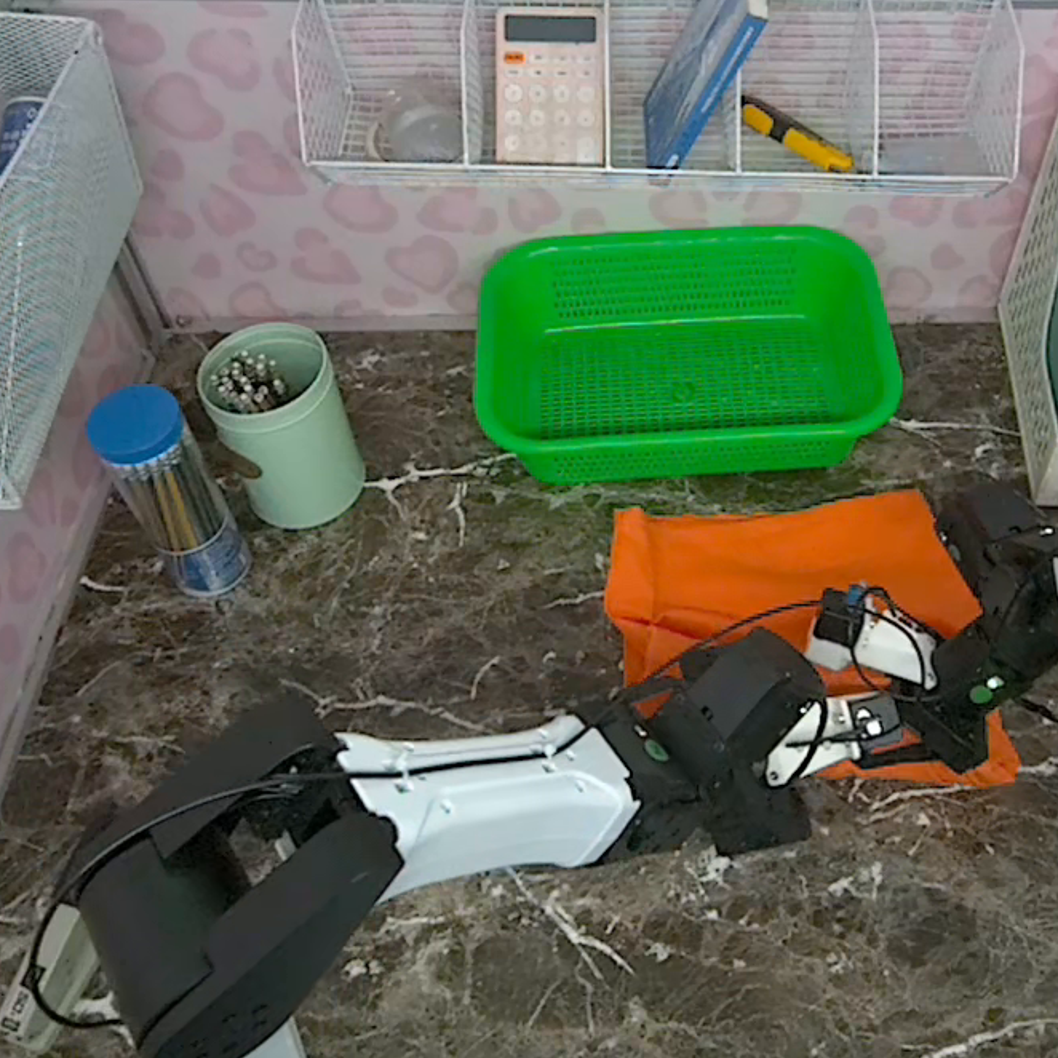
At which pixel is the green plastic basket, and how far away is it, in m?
(625, 353), 1.208 m
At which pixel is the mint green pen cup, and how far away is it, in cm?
(274, 382), 95.6 cm
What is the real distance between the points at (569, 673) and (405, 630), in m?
0.146
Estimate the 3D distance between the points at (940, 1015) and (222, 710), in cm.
59.0
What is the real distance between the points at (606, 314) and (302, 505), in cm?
35.2
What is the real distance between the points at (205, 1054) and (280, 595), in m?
0.596
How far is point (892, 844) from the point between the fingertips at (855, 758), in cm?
6.6
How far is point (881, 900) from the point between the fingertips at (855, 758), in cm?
10.1
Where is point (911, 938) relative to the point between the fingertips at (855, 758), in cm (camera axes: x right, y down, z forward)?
3.0, 11.1, -6.0
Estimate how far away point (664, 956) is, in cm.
84.1
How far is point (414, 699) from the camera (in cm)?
96.5
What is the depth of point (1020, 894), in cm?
86.6
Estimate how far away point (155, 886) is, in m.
0.479
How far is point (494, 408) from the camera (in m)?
1.044
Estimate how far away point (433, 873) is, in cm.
52.7
